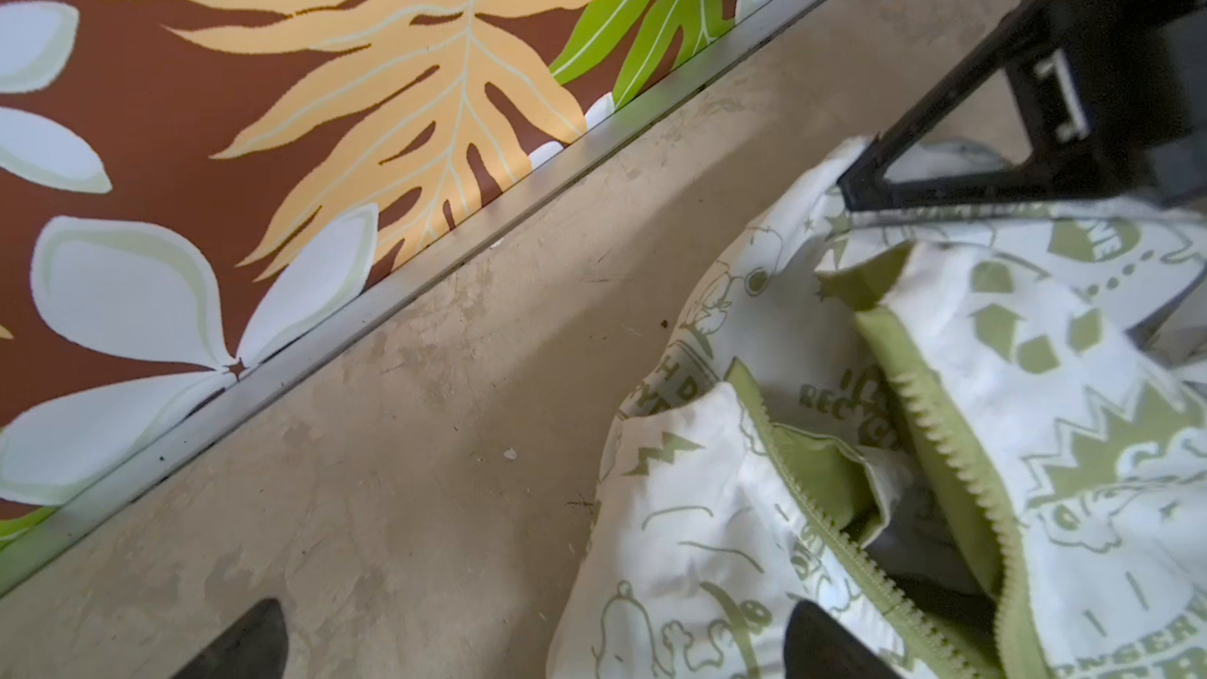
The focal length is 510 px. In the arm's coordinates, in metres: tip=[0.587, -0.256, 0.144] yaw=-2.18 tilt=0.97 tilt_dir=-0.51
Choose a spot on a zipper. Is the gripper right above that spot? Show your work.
Zipper: at (879, 590)
Spot straight below the gripper: (563, 634)
Error right in the image ≈ 0.086 m
Error up in the image ≈ 0.010 m
Image right, in the arm's axes = (cos(yaw), sin(yaw)) = (cos(-2.18), sin(-2.18)) = (-0.572, -0.820)
Image up, in the arm's axes = (-sin(yaw), cos(yaw)) = (0.820, -0.572)
Move = error right * image right + error up * image up = 0.086 * (-0.572, -0.820) + 0.010 * (0.820, -0.572) = (-0.041, -0.076) m
Target = tip + move = (0.587, -0.256) + (-0.041, -0.076) = (0.546, -0.332) m
Distance to move = sqrt((-0.041)^2 + (-0.076)^2) = 0.086 m
Lined up (within 0.02 m)? 0.086 >= 0.02, so no
